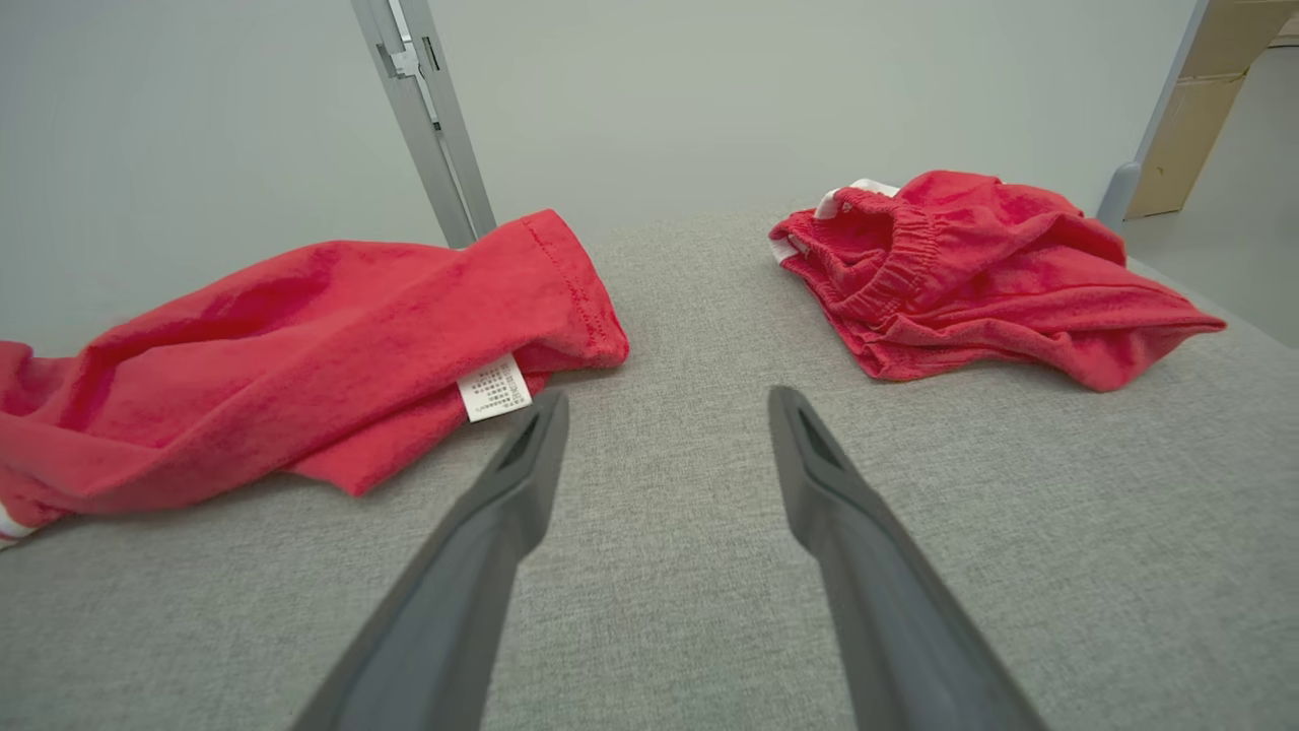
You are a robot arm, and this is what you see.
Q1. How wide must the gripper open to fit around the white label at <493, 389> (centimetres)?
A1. 2.6

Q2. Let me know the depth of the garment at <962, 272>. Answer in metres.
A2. 0.208

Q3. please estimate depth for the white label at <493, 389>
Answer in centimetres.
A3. 21.2

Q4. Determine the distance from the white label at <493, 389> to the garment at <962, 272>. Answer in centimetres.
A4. 20.4

